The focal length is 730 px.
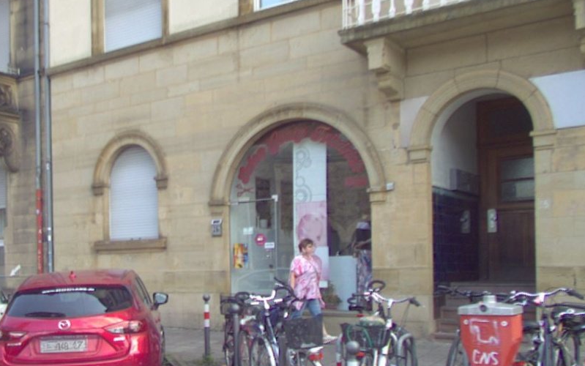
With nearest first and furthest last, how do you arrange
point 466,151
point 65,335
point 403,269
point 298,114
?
point 65,335 → point 403,269 → point 298,114 → point 466,151

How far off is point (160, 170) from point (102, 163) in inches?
60.0

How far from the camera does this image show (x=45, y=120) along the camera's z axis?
50.3 feet

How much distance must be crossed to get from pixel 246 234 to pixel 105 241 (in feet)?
9.53

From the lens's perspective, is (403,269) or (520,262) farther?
(520,262)

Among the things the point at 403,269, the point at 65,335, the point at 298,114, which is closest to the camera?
the point at 65,335

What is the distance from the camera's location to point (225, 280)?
1297cm

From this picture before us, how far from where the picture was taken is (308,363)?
243 inches

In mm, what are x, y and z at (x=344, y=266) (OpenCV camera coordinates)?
(854, 1391, 12881)

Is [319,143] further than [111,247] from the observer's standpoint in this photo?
No

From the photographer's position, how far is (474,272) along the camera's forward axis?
44.8 ft

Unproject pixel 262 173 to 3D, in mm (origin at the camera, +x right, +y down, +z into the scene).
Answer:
(-613, -191, 14683)

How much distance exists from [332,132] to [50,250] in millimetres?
6555

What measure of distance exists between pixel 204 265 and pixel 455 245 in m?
4.49

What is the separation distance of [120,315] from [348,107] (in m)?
6.45

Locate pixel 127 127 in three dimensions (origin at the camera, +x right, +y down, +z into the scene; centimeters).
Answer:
(-321, -109, 1424)

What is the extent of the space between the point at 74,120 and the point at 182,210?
3.40 metres

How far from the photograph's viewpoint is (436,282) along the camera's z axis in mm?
11600

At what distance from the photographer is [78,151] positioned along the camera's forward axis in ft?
48.5

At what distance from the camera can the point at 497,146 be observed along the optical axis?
13962 mm

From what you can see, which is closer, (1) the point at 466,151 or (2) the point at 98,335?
(2) the point at 98,335

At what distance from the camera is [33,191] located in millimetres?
15363

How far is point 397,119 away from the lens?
11.8m
